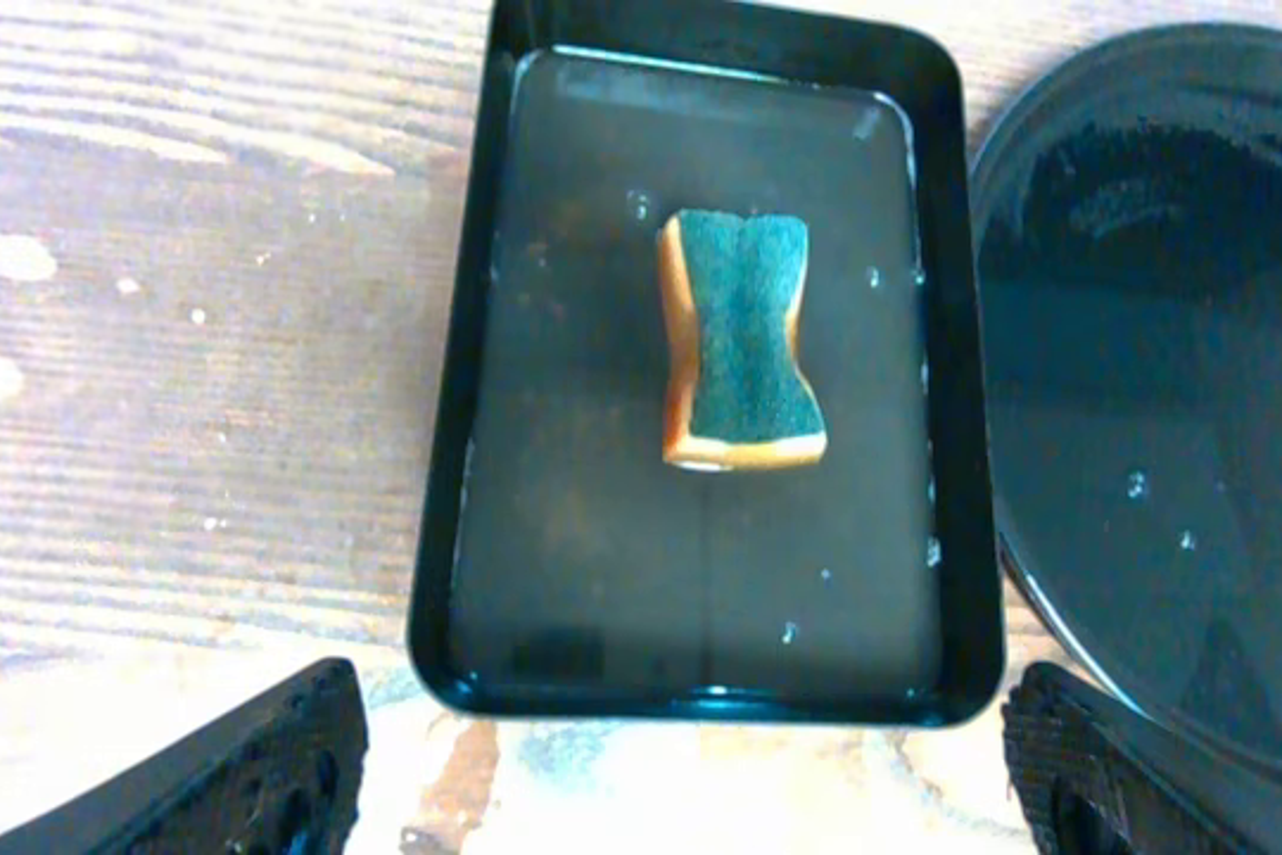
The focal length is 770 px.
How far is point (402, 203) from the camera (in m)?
0.30
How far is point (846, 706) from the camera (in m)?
0.27
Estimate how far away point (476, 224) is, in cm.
27.4
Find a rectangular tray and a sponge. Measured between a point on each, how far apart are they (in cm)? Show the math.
Rectangular tray: at (642, 590), depth ~ 27.1 cm
Sponge: at (741, 404), depth ~ 26.7 cm
Difference in the image plane ~ 7.3 cm
Depth difference = 27.1 - 26.7 = 0.4 cm
Distance = sqrt(difference in the image plane**2 + depth difference**2) = sqrt(7.3**2 + 0.4**2) = 7.3 cm
